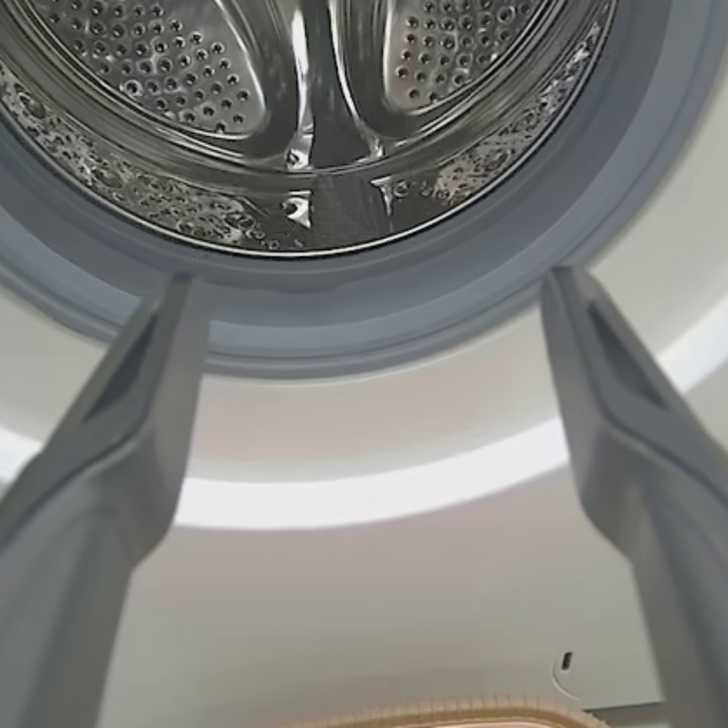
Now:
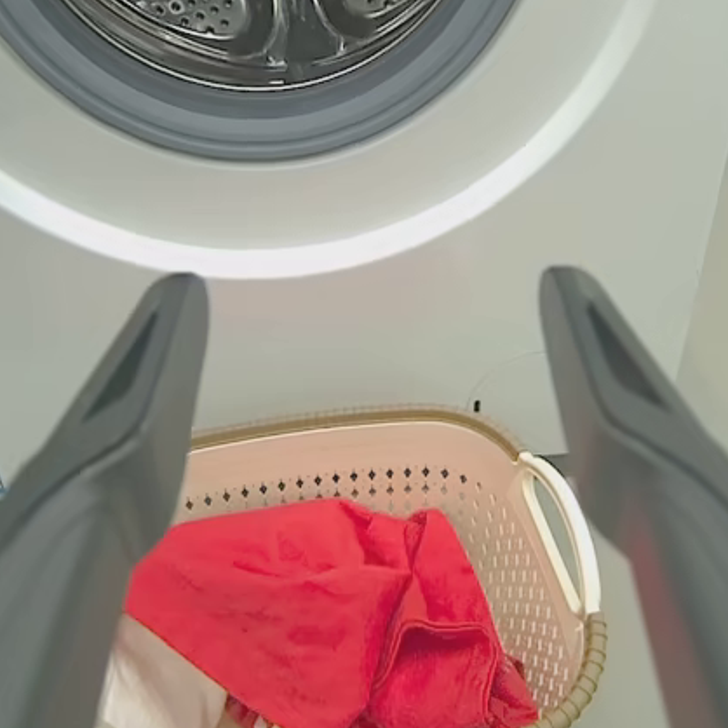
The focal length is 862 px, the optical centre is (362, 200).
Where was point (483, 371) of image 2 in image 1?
[574, 614]
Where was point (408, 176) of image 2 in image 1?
[497, 393]
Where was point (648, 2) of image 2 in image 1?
out of view
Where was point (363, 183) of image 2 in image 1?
[435, 402]
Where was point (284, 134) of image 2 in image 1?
[331, 345]
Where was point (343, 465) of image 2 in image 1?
out of view
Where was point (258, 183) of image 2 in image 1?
[292, 403]
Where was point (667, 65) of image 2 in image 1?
out of view
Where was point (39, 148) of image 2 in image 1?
out of view
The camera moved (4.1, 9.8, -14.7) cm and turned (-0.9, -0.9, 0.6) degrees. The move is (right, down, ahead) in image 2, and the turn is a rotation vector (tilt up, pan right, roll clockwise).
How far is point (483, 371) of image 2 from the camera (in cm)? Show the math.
In image 1: (574, 614)
Lens distortion: small
Corrected for the turn = (574, 614) rotated by (0.9, 0.9, -0.6) degrees = (591, 597)
Disparity in y = 597 - 371 = 226 px
Pixels from centre = 597 - 200 = 397 px
Depth = (focal length · move down - pixels from centre · move ahead) / disparity = (862 · 9.8 - 397 · (-14.7)) / 226 = (8447.6 - (-5835.9)) / 226 = 14283.5 / 226 = 63.2 cm
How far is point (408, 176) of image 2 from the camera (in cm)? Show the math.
In image 1: (497, 393)
Lens distortion: small
Corrected for the turn = (497, 393) rotated by (0.9, 0.9, -0.6) degrees = (512, 378)
Disparity in y = 378 - 176 = 202 px
Pixels from centre = 378 - 200 = 178 px
Depth = (focal length · move down - pixels from centre · move ahead) / disparity = (862 · 9.8 - 178 · (-14.7)) / 202 = (8447.6 - (-2616.6)) / 202 = 11064.2 / 202 = 54.8 cm
